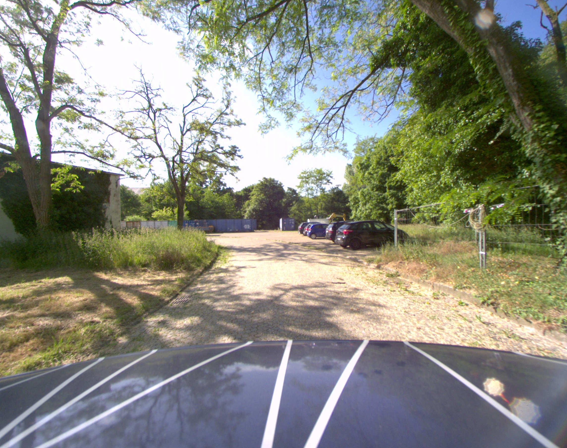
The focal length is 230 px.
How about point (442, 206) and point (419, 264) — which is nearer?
point (442, 206)

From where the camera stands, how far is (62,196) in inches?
519

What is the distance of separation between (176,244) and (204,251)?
2.42 metres

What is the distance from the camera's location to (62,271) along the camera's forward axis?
7.92 m

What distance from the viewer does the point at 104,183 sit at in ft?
55.2

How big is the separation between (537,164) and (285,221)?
4144 centimetres

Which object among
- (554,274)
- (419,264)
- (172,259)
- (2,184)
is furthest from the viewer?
(2,184)

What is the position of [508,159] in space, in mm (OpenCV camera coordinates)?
(4300, -1229, 4170)

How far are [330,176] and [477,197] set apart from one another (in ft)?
181

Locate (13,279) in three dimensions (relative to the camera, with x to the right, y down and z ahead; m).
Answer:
(-8.52, 1.77, 7.40)

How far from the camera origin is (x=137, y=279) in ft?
24.2

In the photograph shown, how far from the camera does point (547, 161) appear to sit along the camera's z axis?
2.56m

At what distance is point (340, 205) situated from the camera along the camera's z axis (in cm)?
5347

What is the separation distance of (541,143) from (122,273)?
1040 centimetres

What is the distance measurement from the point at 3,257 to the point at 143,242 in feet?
14.8

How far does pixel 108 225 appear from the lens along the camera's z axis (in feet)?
56.5

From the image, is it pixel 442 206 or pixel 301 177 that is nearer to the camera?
pixel 442 206

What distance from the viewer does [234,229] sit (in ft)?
143

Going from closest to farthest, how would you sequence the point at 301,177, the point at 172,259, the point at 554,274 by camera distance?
the point at 554,274 < the point at 172,259 < the point at 301,177

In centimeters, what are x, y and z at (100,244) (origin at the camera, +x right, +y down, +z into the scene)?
(-706, 81, 895)

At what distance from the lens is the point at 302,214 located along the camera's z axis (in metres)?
71.4

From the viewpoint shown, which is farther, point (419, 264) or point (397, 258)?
point (397, 258)

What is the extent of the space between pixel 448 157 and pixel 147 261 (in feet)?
31.5
